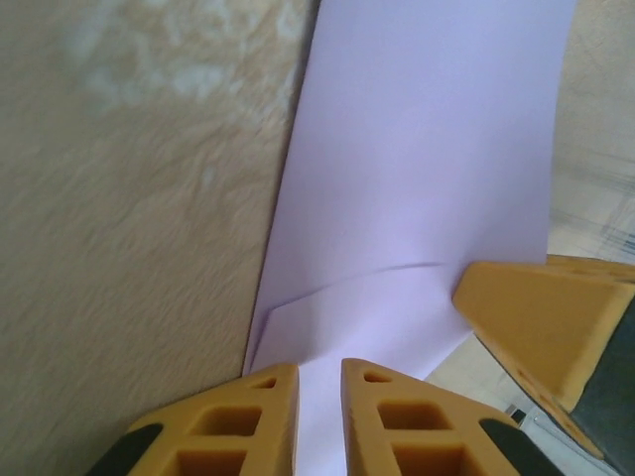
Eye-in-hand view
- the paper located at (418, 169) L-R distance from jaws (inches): 1.0 right
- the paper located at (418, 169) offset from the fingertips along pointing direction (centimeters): 2.4
